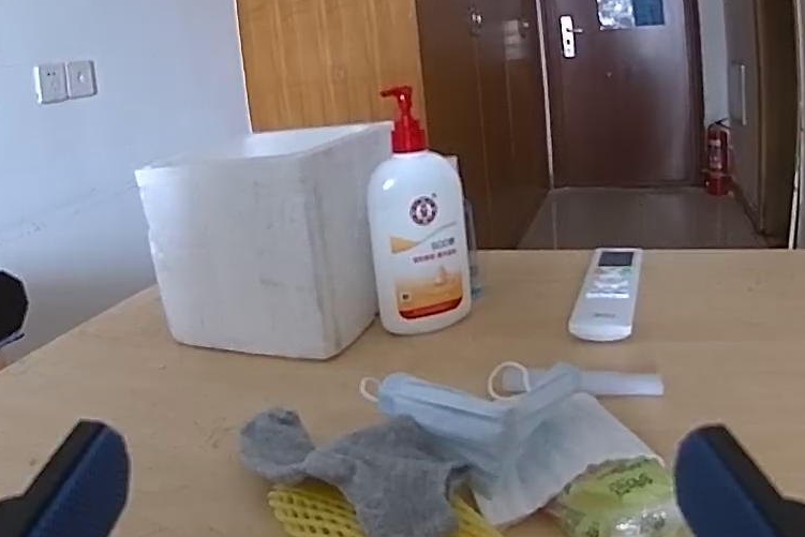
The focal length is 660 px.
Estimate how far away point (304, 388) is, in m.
0.467
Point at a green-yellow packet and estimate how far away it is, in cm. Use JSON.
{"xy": [624, 506], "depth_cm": 26.0}
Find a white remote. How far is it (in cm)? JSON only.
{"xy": [604, 294], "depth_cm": 52.0}
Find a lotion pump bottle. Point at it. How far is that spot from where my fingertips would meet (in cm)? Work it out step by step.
Where the fingertips would meet: at (406, 420), depth ≈ 12.9 cm
Lotion pump bottle: at (418, 248), depth ≈ 51.7 cm
Forward = object depth − fingertip depth = 51.7 − 12.9 = 38.8 cm
Right of the fingertips ≈ 1.3 cm
Down from the fingertips ≈ -3.0 cm
Total distance = √(forward² + right² + down²) = √(38.8² + 1.3² + (-3.0)²) = 38.9 cm
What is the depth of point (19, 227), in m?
1.225
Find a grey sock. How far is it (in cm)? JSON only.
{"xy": [388, 470], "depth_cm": 29.7}
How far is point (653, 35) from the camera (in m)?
3.814
